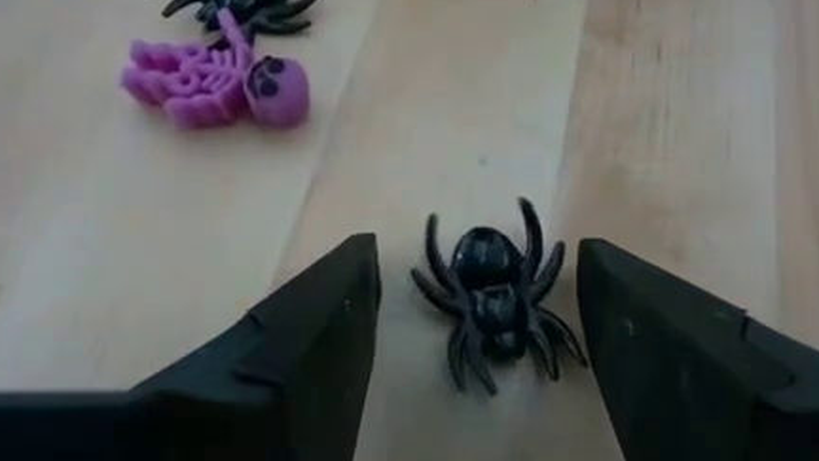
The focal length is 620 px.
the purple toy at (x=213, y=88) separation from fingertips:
2.3 in
